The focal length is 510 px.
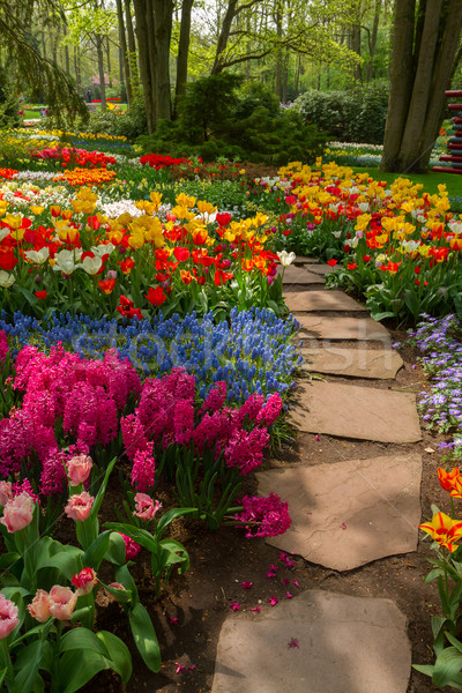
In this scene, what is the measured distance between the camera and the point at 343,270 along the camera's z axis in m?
4.99

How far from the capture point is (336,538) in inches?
81.5

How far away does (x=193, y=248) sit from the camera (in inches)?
168

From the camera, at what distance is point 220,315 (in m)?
3.79

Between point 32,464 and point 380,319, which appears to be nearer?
point 32,464

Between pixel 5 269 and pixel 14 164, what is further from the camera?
pixel 14 164

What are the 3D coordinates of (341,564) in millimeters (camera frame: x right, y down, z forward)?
(423, 834, 1964)

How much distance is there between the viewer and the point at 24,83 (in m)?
7.62

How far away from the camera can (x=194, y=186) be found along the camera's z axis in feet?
25.3

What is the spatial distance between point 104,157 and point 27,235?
8.24m

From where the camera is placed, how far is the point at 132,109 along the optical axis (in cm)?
1919

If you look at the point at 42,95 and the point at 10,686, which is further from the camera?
the point at 42,95

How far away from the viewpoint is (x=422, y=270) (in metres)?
4.26

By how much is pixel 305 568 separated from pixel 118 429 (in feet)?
3.12

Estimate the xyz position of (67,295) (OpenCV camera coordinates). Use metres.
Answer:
(-1.17, -0.37, 3.65)

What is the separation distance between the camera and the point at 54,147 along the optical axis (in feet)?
44.4

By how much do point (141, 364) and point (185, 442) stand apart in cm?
77

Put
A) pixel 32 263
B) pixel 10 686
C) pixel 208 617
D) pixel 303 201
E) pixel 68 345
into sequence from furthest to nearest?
pixel 303 201
pixel 32 263
pixel 68 345
pixel 208 617
pixel 10 686

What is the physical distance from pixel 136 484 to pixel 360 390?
1.80 meters

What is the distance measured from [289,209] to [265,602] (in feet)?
19.7

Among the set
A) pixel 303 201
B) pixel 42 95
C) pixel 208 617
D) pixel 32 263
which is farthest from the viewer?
pixel 42 95

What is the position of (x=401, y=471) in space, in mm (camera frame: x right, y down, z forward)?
(829, 610, 2494)

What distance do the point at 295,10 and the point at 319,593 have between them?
69.4ft
